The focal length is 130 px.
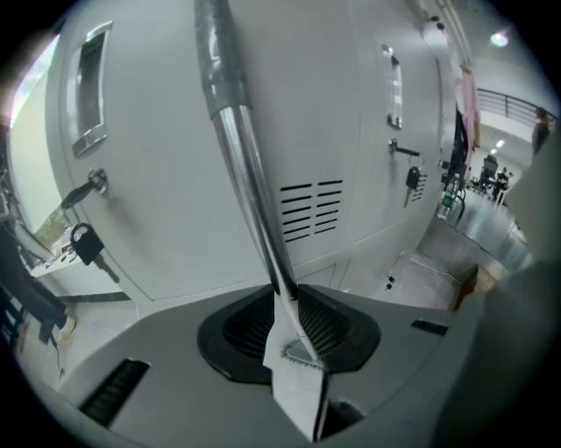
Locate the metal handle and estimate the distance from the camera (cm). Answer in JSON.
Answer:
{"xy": [250, 176], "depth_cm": 7.4}

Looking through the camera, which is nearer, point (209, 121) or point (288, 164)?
point (209, 121)

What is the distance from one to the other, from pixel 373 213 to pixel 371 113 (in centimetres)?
12.7

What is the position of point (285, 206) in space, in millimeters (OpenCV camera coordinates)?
(2, -14, 113)

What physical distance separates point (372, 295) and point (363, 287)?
9.55 inches

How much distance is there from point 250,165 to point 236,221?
0.161 feet

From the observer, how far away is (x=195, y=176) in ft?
0.249

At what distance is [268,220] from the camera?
0.291ft

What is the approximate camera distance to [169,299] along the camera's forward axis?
11.7 cm

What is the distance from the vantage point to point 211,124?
65mm

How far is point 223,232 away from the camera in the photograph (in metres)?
0.104

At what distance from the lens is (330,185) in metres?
0.118

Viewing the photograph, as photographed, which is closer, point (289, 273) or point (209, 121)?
point (209, 121)

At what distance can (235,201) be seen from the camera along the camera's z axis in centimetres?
9.6

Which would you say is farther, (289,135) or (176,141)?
(289,135)

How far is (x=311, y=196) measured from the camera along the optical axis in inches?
4.61

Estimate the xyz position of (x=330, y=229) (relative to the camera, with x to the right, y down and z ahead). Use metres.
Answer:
(0.055, 0.008, 0.148)

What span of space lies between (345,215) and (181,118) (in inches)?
6.74
